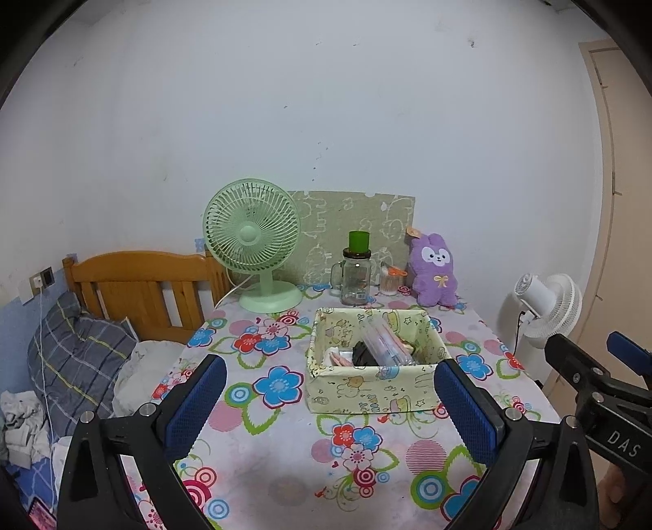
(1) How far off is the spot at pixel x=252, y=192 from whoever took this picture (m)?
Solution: approximately 0.466 meters
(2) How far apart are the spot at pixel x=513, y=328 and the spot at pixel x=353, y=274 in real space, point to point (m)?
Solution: approximately 0.823 meters
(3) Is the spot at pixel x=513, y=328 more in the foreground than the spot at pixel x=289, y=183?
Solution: no
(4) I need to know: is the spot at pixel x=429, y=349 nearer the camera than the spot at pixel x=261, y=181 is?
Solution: yes
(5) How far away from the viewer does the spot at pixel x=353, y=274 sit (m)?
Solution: approximately 0.630 meters
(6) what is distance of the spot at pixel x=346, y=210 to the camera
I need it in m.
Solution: approximately 0.706 meters
